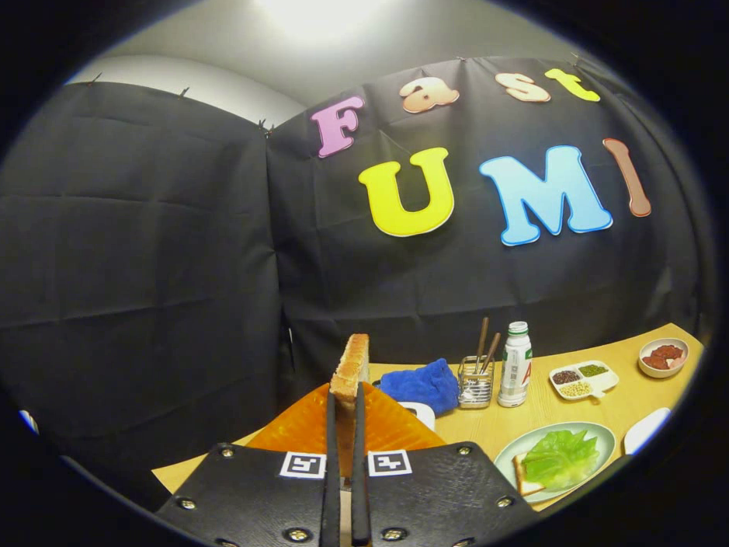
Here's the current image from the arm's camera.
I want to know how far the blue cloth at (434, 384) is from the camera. 466 mm
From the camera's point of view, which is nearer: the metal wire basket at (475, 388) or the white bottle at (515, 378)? The white bottle
